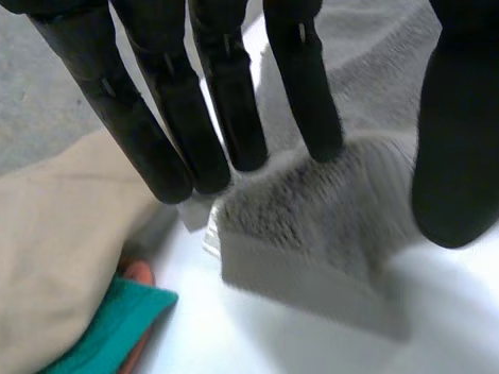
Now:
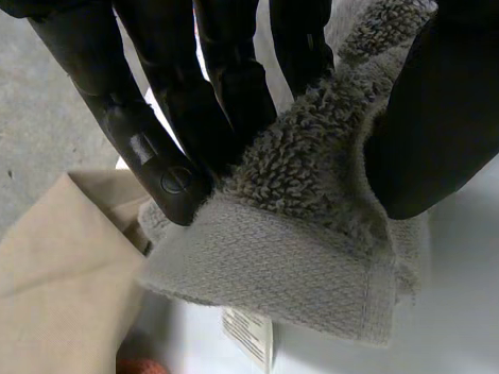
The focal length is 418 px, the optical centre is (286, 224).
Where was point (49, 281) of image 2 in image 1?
[99, 177]
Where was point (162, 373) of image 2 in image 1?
[148, 268]
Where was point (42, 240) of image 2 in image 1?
[102, 151]
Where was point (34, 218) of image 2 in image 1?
[101, 135]
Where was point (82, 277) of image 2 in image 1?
[120, 183]
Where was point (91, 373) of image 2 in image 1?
[108, 241]
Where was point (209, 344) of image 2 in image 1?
[187, 258]
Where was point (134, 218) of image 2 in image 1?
hidden
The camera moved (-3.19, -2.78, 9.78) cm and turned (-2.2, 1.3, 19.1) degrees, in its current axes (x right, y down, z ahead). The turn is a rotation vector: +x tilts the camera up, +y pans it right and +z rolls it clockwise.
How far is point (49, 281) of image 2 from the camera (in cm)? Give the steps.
In image 1: (99, 177)
Lens distortion: small
With the camera's turn undone = (99, 177) rotated by (2.2, -1.3, -19.1) degrees = (79, 227)
Parallax in y = 227 − 281 = -54 px
Pixels from centre = 227 − 224 = 3 px
Depth = (focal length × move down − pixels from centre × move ahead) / parallax = (418 × (-2.78) − 3 × 9.78) / (-54) = (-1162.04 − 29.34) / (-54) = -1191.38 / (-54) = 22.1 cm
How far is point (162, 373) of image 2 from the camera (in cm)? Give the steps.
In image 1: (148, 268)
Lens distortion: small
With the camera's turn undone = (148, 268) rotated by (2.2, -1.3, -19.1) degrees = (158, 297)
Parallax in y = 297 − 373 = -76 px
Pixels from centre = 297 − 224 = 73 px
Depth = (focal length × move down − pixels from centre × move ahead) / parallax = (418 × (-2.78) − 73 × 9.78) / (-76) = (-1162.04 − 713.94) / (-76) = -1875.98 / (-76) = 24.7 cm
